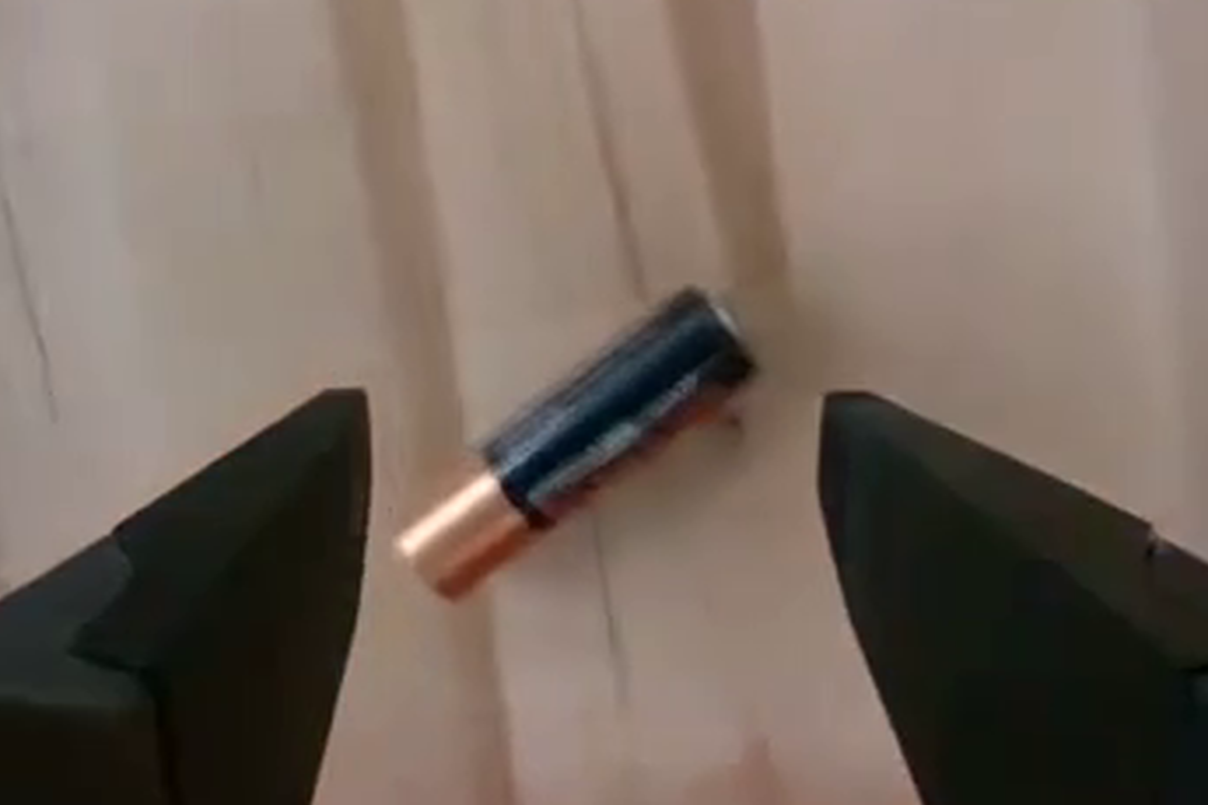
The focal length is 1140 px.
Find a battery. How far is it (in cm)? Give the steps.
Location: (660, 379)
Edge pixels: (414, 567), (733, 326)
Apparent span = √((733 − 414)² + (567 − 326)²) = 400 px
True span ≈ 5.2 cm
Depth = focal length × true span ÷ apparent span = 1140 × 5.2 ÷ 400 = 14.8 cm
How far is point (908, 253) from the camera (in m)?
0.140
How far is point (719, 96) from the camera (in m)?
0.142
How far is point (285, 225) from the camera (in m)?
0.153
